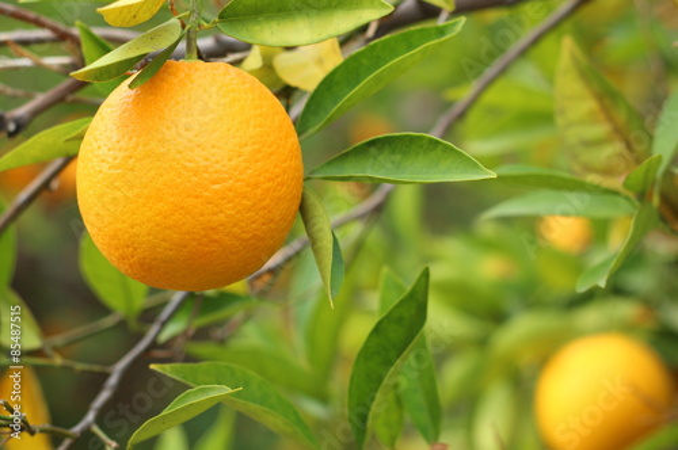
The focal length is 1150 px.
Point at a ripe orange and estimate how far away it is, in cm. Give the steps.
Location: (189, 175)
Endpoints: (124, 270), (256, 80)
Apparent size = √((256 - 124)² + (270 - 80)²) = 231 px
Physical size ≈ 7.2 cm
Distance from the camera = focal length · physical size / apparent size = 1150 · 7.2 / 231 = 35.8 cm
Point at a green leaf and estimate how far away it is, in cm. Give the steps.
Location: (403, 161)
Endpoints: (311, 172), (492, 172)
Apparent size = 492 - 311 = 181 px
Physical size ≈ 6.0 cm
Distance from the camera = focal length · physical size / apparent size = 1150 · 6.0 / 181 = 38.1 cm
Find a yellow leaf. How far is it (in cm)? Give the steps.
Location: (308, 64)
Endpoints: (278, 75), (341, 50)
Apparent size = √((341 - 278)² + (75 - 50)²) = 68 px
Physical size ≈ 2.4 cm
Distance from the camera = focal length · physical size / apparent size = 1150 · 2.4 / 68 = 40.6 cm
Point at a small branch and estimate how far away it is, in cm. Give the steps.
Location: (65, 365)
Endpoints: (22, 358), (110, 370)
Apparent size = √((110 - 22)² + (370 - 358)²) = 89 px
Physical size ≈ 3.8 cm
Distance from the camera = focal length · physical size / apparent size = 1150 · 3.8 / 89 = 49.1 cm
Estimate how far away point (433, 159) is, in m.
0.374
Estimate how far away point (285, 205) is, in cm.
36.8
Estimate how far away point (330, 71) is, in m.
0.409
